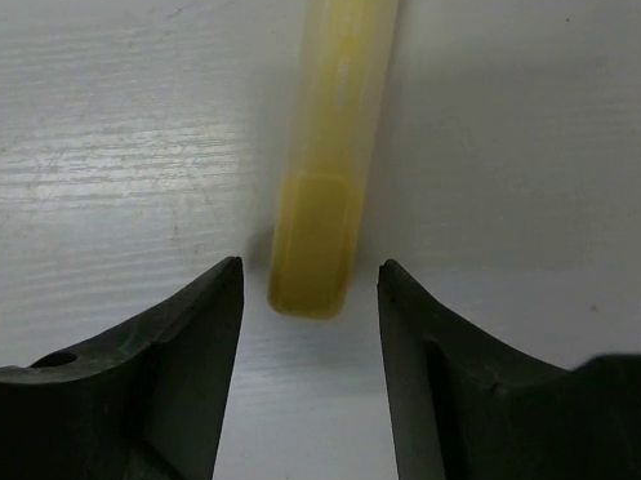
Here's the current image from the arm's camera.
Fingertips to the pale yellow stick at (337, 132), what's the distance in m? Answer in a sentence.
Answer:
The pale yellow stick at (337, 132) is located 0.041 meters from the end effector's fingertips.
